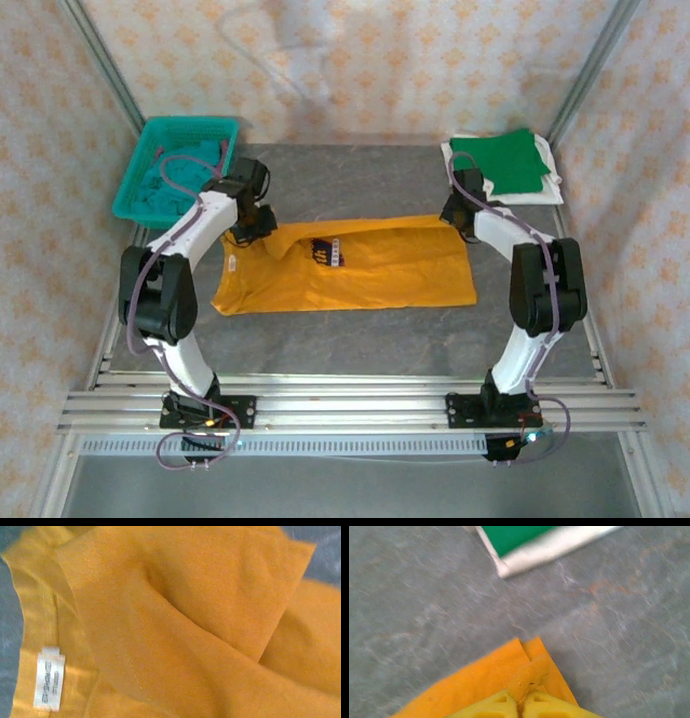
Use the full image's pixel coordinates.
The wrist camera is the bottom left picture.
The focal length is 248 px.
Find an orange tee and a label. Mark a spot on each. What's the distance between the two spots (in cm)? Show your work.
Orange tee: pixel (188, 618), depth ≈ 16.1 cm
Label: pixel (49, 678), depth ≈ 16.8 cm
Gap in the image plane ≈ 10.4 cm
Depth gap = 16.8 - 16.1 = 0.7 cm
Total distance = √(gap in the image plane² + depth gap²) = √(10.4² + 0.7²) = 10.4 cm
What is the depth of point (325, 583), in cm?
18.0
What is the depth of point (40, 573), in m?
0.153
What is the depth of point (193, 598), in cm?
15.9
